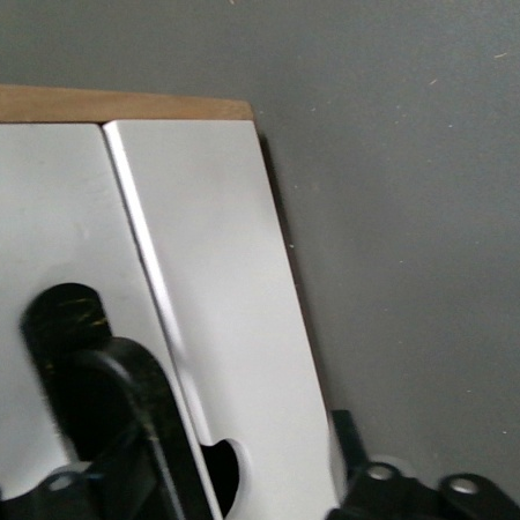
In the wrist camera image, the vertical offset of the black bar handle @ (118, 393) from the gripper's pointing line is 2.8 cm up.
